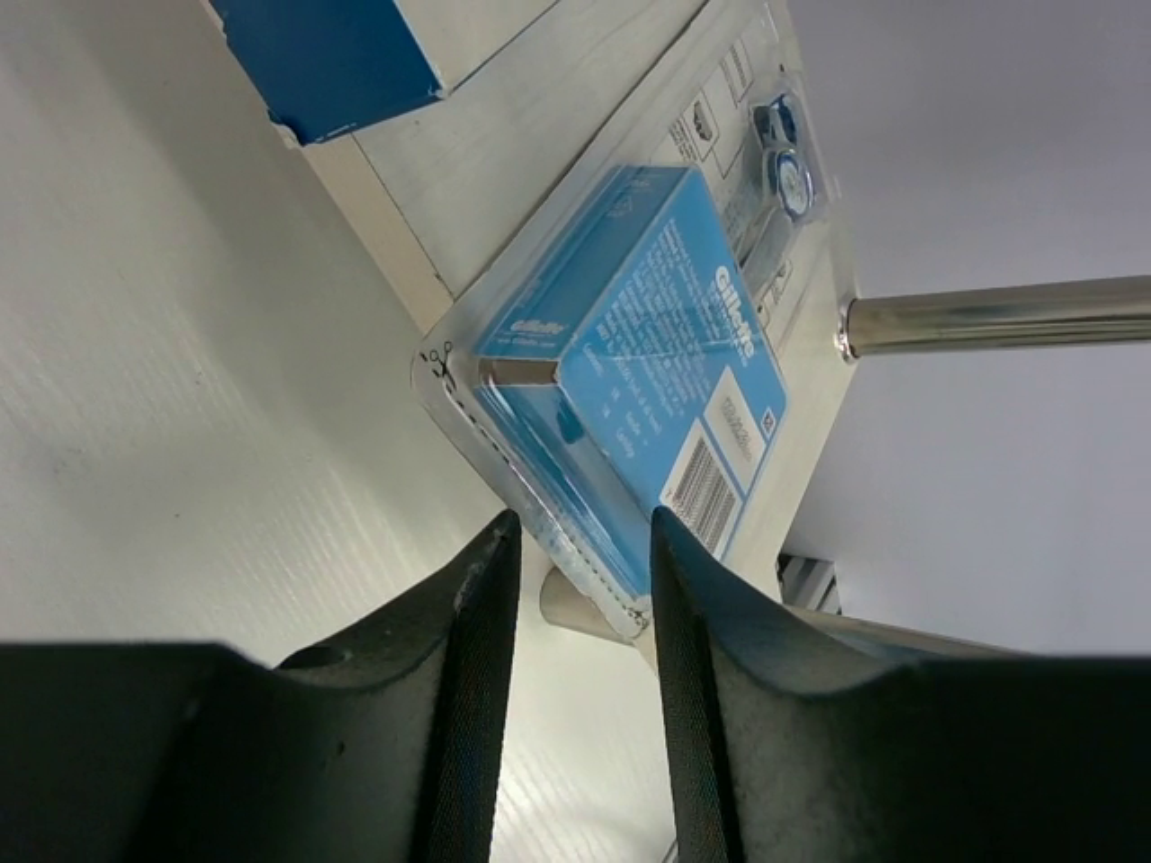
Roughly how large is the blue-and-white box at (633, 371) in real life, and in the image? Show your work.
Physical span ≈ 8.8 cm
Opposite edges: (561, 231), (724, 548)
Apparent span = √((724 − 561)² + (548 − 231)²) = 356 px
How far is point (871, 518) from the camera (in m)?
0.452
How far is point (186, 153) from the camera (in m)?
0.156
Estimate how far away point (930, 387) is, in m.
0.386
